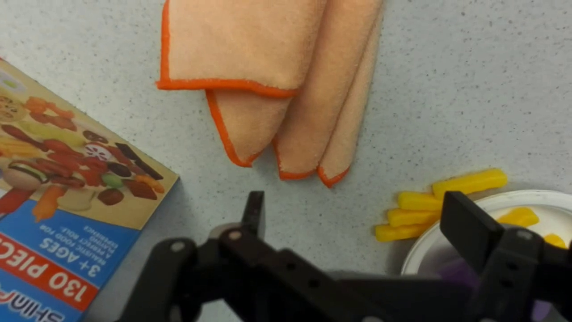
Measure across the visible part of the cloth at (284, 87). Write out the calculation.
Real span ≈ 13.4 cm
Edges: (160, 77), (368, 94)
Span in pixels = sqrt((368 - 160)^2 + (94 - 77)^2) = 209 px
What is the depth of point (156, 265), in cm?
9.9
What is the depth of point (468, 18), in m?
0.209
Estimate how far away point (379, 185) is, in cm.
27.0
